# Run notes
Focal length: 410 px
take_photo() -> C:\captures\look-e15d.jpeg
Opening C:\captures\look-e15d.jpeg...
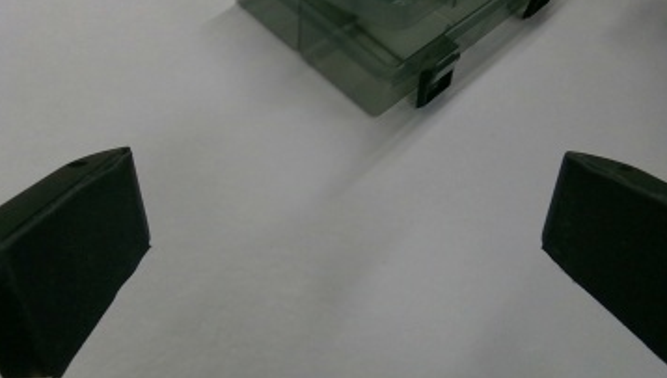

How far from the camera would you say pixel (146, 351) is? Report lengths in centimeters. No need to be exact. 16 cm
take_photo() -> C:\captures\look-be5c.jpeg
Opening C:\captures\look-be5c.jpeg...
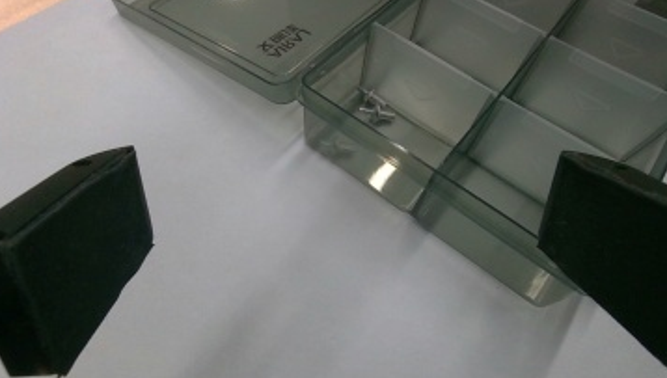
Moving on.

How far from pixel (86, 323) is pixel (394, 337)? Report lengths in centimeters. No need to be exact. 11 cm
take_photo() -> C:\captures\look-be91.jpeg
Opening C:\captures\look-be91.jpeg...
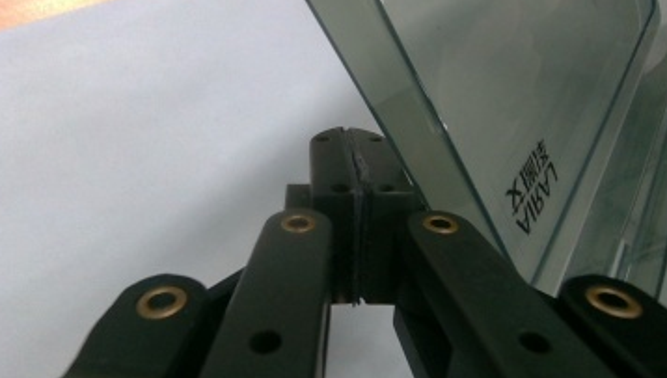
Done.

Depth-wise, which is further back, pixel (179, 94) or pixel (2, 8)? pixel (2, 8)
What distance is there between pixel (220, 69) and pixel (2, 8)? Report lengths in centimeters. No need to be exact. 11 cm
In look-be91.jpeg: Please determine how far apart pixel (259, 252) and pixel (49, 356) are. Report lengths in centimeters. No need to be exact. 7 cm
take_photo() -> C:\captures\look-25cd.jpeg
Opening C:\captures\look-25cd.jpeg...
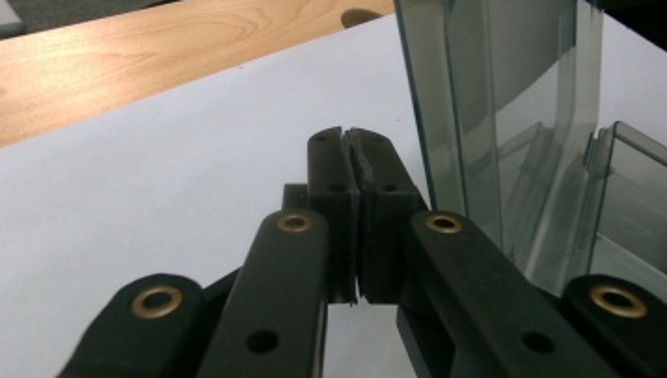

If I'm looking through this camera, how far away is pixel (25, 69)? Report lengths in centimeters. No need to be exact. 22 cm
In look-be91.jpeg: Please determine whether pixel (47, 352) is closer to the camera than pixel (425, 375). no
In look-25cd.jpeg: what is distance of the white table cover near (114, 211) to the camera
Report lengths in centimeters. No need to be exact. 17 cm
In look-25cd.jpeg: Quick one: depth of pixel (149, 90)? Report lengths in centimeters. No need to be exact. 24 cm
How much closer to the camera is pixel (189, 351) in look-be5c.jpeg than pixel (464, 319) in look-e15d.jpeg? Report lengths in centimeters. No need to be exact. 3 cm
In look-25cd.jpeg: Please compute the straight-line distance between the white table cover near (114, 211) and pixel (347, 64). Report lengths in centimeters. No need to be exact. 17 cm
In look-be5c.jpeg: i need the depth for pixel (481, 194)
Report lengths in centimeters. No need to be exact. 19 cm
